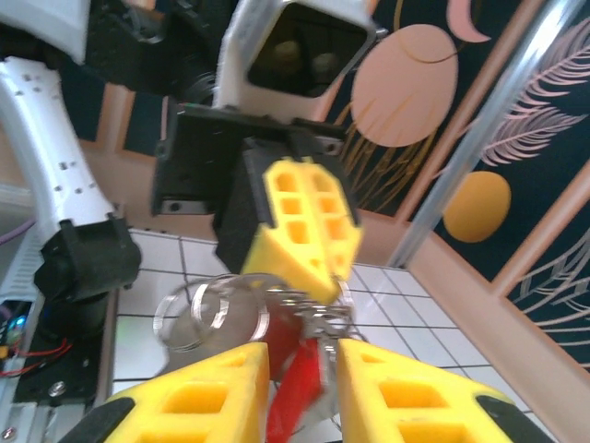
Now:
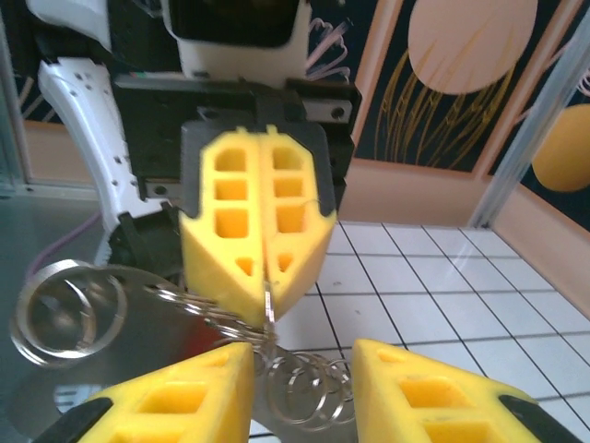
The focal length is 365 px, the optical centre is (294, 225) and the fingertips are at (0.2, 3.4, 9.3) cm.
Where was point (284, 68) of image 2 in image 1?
[299, 110]
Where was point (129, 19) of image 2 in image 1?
[118, 41]
